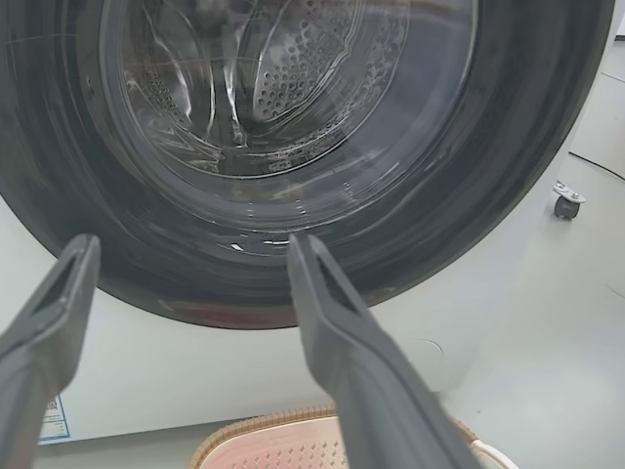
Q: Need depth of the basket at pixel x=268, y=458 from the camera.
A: Close to 49 cm.
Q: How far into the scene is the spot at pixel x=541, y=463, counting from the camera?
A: It's about 71 cm away.
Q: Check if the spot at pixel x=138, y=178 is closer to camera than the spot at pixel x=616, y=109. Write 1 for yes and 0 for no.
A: 1
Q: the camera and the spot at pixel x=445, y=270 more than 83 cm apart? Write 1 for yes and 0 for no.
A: 0
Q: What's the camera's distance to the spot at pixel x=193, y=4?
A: It's 36 cm away.
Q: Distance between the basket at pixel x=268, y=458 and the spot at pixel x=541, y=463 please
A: It's about 41 cm.
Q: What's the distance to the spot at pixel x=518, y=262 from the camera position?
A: Approximately 58 cm.
